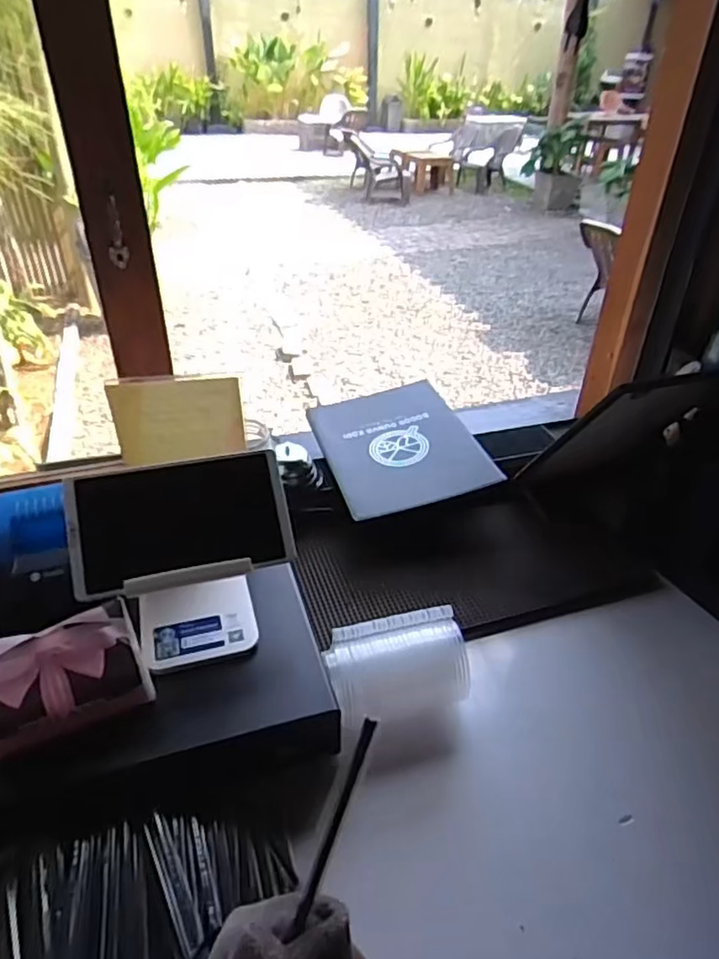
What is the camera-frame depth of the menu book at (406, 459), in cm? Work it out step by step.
Edge pixels: (336, 486), (482, 445)
Actual size across the line of sight ≈ 24.4 cm
Size in pixels = sqrt((482 - 336)^2 + (486 - 445)^2) = 152 px
Focal length ≈ 620 px
Distance = focal length * actual size / size in pixels = 620 * 24.4 / 152 = 99.5 cm
